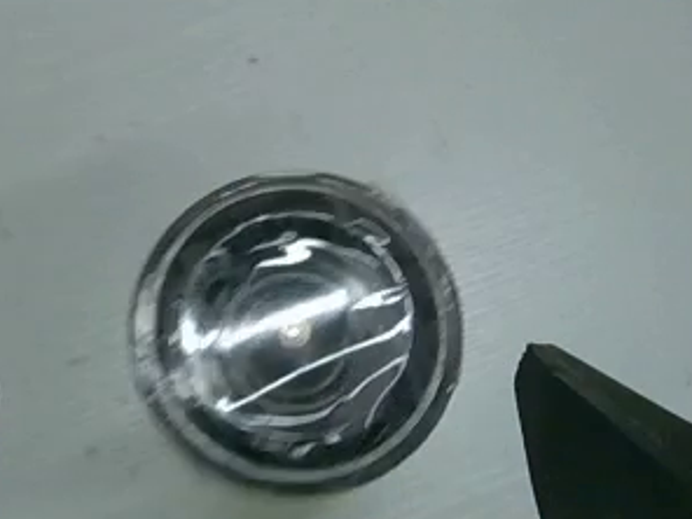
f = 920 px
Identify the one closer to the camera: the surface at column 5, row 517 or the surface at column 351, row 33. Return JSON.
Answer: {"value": "surface at column 5, row 517"}
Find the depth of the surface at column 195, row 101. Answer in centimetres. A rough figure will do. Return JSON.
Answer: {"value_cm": 33}
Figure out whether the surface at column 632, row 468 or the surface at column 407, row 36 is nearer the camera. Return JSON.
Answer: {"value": "surface at column 632, row 468"}
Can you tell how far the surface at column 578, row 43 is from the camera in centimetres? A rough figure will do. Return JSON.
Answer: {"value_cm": 35}
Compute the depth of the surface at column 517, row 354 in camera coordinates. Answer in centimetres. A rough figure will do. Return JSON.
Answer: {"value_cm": 31}
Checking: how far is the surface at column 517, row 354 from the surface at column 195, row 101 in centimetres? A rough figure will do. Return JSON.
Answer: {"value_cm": 14}
